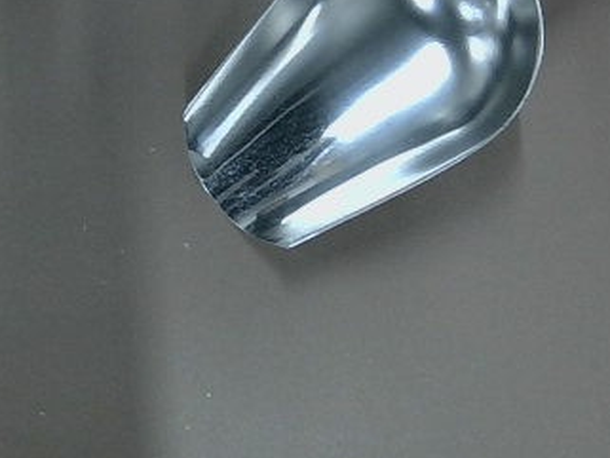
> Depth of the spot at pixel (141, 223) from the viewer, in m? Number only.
0.368
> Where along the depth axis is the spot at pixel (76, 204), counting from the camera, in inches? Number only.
14.5
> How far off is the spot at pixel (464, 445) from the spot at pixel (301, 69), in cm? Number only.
17.0
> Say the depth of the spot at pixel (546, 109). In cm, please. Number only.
37.6
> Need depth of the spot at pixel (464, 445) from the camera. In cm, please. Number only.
37.5
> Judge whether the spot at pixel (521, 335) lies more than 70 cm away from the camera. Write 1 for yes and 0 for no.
0
